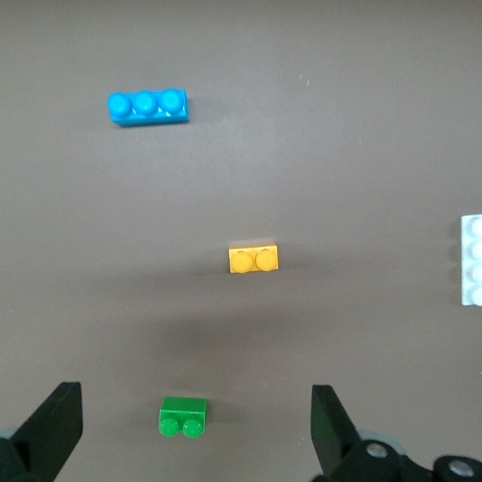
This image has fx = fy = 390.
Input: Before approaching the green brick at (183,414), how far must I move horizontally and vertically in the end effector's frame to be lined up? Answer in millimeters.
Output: Left by 45 mm, then down by 199 mm
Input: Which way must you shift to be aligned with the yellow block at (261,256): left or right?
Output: Right
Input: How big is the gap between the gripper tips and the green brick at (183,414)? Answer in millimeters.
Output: 404 mm
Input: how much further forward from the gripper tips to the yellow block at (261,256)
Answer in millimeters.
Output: 337 mm
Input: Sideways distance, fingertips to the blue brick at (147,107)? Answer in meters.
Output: Left by 0.081 m
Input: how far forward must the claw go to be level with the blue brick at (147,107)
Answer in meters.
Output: 0.315 m
